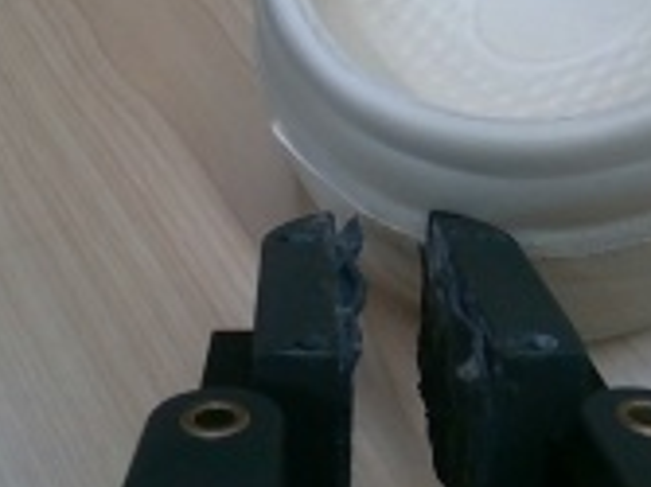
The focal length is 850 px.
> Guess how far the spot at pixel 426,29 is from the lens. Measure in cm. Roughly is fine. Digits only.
12
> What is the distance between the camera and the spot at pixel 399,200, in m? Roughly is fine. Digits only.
0.11
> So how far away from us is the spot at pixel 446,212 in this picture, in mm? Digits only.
99
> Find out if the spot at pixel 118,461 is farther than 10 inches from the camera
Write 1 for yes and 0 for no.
0
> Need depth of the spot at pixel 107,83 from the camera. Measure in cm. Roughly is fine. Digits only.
17
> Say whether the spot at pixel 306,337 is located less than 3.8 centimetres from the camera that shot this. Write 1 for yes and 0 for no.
0
